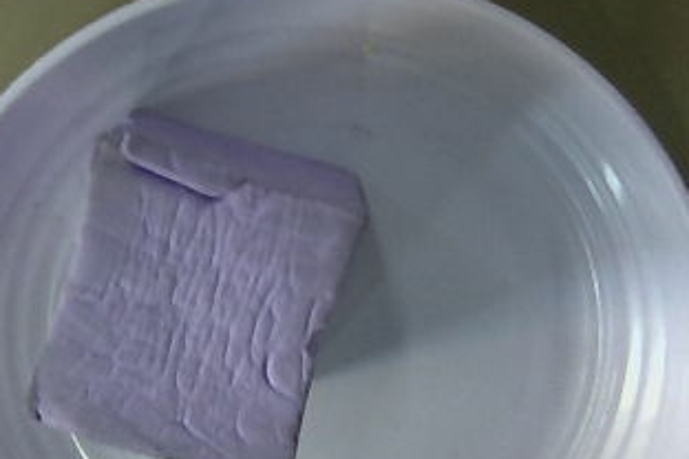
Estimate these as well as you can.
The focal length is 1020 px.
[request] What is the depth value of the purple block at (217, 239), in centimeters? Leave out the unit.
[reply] 22.1
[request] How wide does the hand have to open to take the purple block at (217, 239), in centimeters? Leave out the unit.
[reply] 5.5
